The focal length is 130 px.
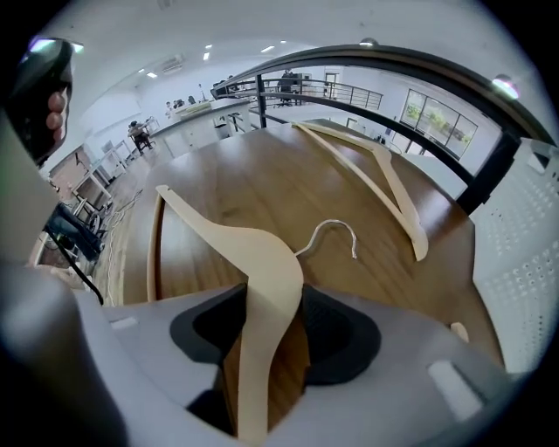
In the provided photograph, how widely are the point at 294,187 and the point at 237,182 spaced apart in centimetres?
9.9

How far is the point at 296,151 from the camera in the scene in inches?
10.27

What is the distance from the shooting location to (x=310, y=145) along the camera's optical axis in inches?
10.84

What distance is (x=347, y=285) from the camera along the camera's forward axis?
0.122 metres

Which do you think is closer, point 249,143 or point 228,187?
point 228,187

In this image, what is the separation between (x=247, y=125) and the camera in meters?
0.993

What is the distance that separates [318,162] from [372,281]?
212 millimetres

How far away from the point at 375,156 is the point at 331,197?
0.190 metres

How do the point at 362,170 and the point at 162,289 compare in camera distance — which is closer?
the point at 162,289

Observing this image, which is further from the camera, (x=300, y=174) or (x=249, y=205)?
(x=300, y=174)

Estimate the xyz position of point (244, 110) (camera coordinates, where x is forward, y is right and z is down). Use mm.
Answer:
(871, -251, -891)

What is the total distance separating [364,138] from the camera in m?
0.306

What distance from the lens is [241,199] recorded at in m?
0.193

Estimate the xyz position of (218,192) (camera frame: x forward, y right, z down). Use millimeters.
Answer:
(206, -95, -46)

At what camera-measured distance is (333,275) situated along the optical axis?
122mm

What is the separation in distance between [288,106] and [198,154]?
512.4 cm

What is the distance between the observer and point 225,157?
27.0 cm

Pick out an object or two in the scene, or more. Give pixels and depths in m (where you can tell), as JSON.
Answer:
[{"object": "dark brown wooden table", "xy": [262, 165], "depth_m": 0.238}, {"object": "silver wire hook", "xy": [334, 221]}, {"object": "black metal railing", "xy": [488, 156]}, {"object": "pale wooden clothes hanger", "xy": [262, 253]}]
